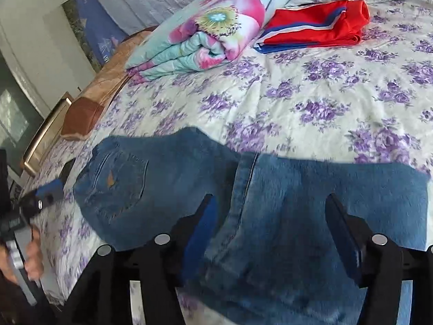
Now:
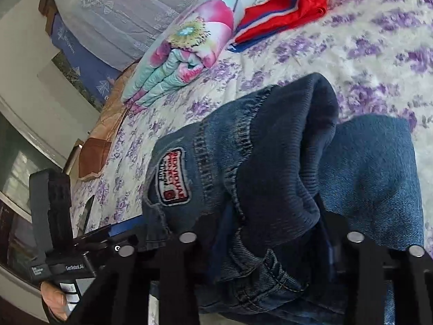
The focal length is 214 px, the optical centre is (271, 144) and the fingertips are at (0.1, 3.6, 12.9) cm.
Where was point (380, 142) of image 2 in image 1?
[409, 190]
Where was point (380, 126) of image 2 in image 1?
[409, 177]
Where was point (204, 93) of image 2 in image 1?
[224, 88]
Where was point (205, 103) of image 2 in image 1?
[225, 98]
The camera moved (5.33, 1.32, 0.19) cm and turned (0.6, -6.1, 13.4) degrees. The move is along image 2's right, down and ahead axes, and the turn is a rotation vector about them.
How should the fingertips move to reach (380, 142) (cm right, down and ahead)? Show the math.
Match in image 1: (409, 190)
Lens distortion: too large to triangulate
Depth by eye ≈ 11.2 cm
Right of the camera ≈ 6.3 cm
Down from the camera ≈ -0.1 cm
Offset = (right, down, depth) - fingertips = (6.3, -0.1, 11.2) - (0.1, 3.6, 12.9) = (6.2, -3.7, -1.7) cm
Between the fingers? no
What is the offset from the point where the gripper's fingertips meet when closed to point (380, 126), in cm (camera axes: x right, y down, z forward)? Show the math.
Match in image 1: (409, 177)
Lens distortion: too large to triangulate
Depth by eye ≈ 11.7 cm
Right of the camera ≈ 6.6 cm
Down from the camera ≈ -1.0 cm
Offset = (right, down, depth) - fingertips = (6.6, -1.0, 11.7) - (0.1, 3.6, 12.9) = (6.5, -4.6, -1.2) cm
Between the fingers? no
